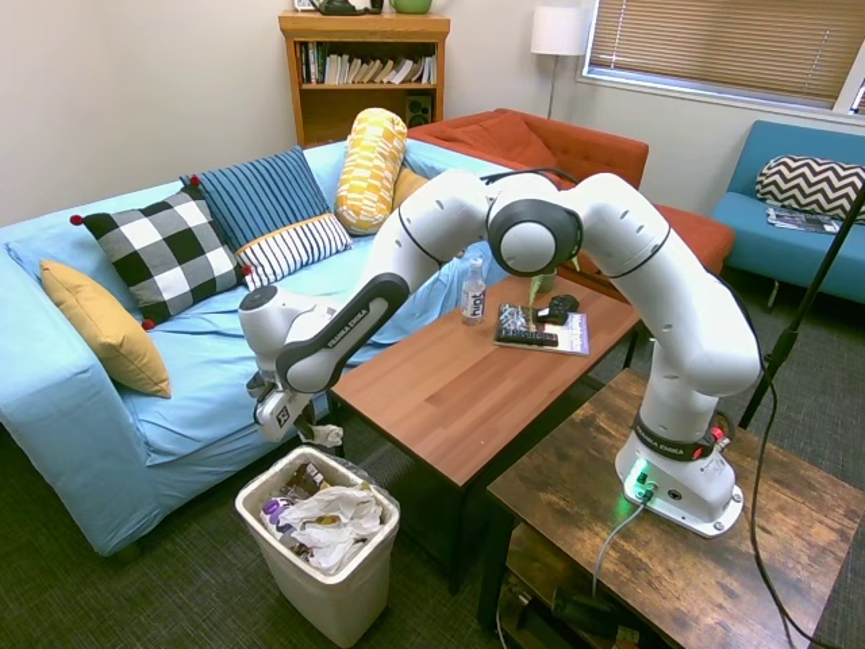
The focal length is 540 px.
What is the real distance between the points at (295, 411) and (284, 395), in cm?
5.2
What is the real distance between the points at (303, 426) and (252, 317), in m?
0.28
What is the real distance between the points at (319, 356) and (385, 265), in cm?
17.1
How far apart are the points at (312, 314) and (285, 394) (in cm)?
17.6
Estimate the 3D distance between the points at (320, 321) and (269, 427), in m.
0.22
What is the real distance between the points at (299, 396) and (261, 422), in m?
0.09
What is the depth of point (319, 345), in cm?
80.1
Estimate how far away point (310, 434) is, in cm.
106.4
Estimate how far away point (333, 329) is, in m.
0.79
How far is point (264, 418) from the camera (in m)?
0.93
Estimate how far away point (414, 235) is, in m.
0.76
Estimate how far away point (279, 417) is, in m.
0.95
